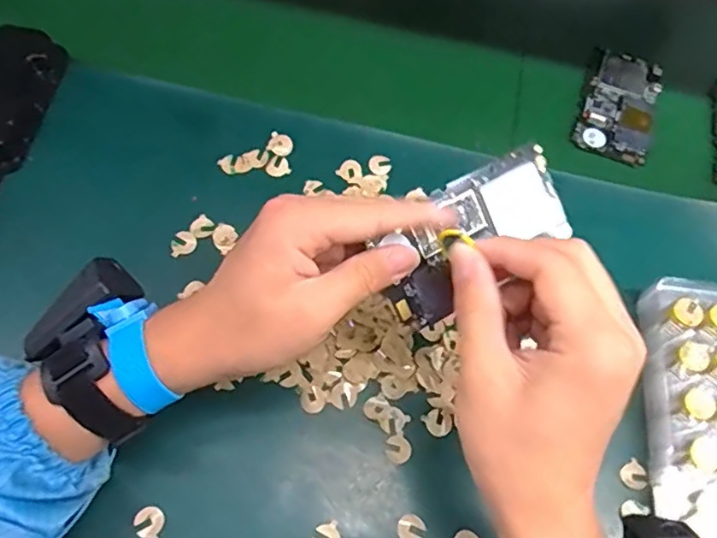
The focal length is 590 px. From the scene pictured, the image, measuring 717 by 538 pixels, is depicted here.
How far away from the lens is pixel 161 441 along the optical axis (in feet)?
1.246

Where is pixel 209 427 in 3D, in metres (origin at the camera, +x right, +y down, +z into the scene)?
(-0.098, 0.105, 0.389)

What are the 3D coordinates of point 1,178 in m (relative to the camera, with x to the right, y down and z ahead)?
(-0.270, -0.068, 0.447)

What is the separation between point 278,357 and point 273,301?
3.4 cm

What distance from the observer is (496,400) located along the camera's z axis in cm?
26.4

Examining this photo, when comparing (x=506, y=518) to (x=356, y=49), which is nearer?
(x=506, y=518)

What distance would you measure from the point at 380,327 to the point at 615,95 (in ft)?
1.046

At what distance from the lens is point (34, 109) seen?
46.3 cm

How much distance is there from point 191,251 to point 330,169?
12.5cm

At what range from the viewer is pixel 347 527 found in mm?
367

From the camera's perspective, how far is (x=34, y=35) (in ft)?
1.572

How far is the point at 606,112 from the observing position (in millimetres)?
527

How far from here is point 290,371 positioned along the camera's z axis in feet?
1.320

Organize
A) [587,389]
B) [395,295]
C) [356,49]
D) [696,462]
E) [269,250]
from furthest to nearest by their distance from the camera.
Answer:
[356,49], [696,462], [395,295], [269,250], [587,389]

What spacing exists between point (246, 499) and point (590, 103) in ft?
1.431

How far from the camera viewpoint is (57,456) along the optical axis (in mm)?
314

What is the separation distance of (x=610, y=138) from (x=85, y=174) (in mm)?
438

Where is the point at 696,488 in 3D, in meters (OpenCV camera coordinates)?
(0.207, 0.135, 0.359)

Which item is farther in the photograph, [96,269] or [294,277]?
[96,269]

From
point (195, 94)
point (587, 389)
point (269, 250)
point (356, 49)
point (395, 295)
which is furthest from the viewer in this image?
point (356, 49)

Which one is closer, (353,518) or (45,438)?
(45,438)

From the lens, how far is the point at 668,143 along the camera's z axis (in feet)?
1.687

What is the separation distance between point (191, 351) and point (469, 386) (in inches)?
5.58
